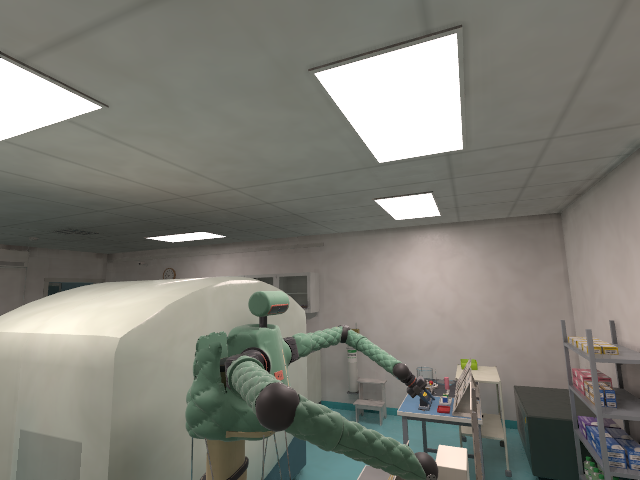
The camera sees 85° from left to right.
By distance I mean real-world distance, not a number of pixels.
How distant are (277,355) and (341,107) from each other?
4.067ft

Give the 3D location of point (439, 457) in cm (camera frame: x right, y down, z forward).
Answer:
(54.2, 98.6, 159.3)

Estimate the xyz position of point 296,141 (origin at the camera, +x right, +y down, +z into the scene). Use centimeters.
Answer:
(-14.6, -61.0, 217.7)

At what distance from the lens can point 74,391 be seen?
5.747ft

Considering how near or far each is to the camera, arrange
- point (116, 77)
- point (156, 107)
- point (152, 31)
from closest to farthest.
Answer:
1. point (152, 31)
2. point (116, 77)
3. point (156, 107)

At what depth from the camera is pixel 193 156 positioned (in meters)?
2.38

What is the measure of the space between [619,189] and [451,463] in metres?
2.58

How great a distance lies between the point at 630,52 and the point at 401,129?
0.99 m

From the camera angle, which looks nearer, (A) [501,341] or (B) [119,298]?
(B) [119,298]

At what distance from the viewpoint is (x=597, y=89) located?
167.8cm

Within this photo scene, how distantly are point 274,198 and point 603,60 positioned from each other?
8.620 ft

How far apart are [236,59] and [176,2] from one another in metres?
0.31

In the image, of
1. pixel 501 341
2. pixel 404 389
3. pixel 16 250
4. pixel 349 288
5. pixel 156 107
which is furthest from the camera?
pixel 16 250

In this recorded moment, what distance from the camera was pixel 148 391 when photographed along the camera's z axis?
1.85 meters

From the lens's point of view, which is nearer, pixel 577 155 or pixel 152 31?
pixel 152 31

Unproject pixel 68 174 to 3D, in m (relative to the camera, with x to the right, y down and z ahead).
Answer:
(-1.906, -0.496, 2.663)

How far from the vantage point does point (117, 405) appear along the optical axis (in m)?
1.70

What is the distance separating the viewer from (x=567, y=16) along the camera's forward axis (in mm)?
1217

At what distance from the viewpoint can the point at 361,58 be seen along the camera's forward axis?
1.39m

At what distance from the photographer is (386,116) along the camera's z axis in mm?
1858

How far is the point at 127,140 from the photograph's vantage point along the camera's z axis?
6.904 ft

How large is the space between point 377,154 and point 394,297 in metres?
3.25

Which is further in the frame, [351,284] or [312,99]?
[351,284]
